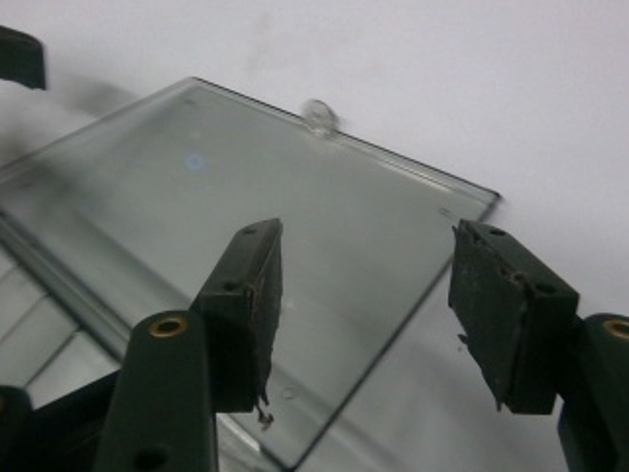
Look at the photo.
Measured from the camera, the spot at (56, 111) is 27 centimetres away.
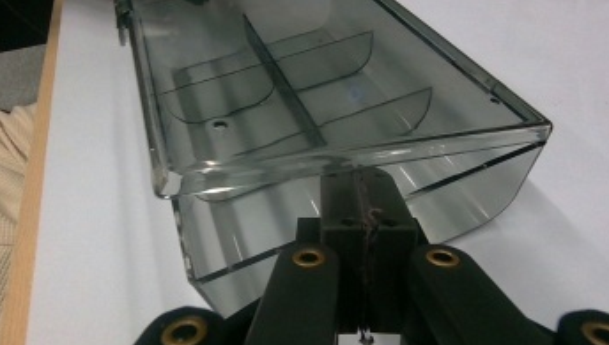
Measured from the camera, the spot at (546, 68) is 22 centimetres away.
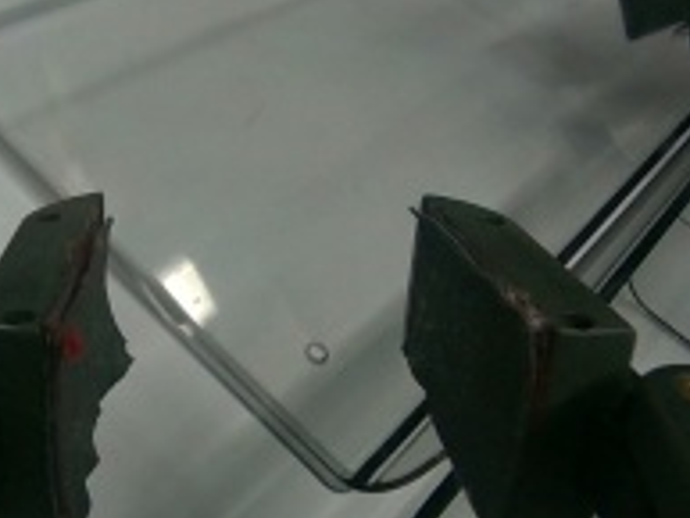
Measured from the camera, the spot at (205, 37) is 21 centimetres away.
